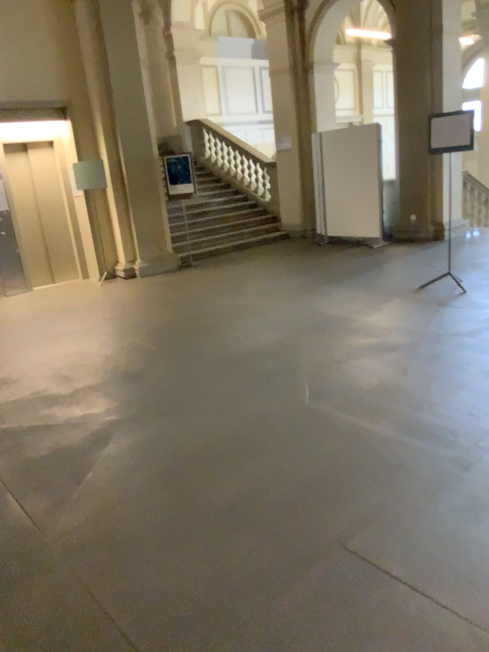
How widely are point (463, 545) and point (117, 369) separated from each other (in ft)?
10.1

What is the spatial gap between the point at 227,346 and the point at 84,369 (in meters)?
1.23

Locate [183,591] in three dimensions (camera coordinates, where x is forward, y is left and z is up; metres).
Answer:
(2.02, 0.23, -1.03)

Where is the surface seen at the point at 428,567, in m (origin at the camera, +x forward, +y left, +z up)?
(2.00, -0.69, -0.93)

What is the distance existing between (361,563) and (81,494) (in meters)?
1.45

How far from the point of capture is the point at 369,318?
4.99m

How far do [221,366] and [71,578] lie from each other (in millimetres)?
2267

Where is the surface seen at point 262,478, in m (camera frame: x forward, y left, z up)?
(2.69, -0.10, -0.81)

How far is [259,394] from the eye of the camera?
3.67 m

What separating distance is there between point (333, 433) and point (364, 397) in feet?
1.64

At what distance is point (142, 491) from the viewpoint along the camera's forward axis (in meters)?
2.68

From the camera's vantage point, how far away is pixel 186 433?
128 inches

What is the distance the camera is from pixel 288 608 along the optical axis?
74.4 inches

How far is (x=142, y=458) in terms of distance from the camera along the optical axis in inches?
118

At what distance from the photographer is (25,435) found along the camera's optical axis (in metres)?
3.45

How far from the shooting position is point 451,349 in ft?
13.4

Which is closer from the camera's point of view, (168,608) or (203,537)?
(168,608)

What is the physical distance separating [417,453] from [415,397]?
671mm

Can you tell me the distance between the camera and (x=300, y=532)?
2.28 m
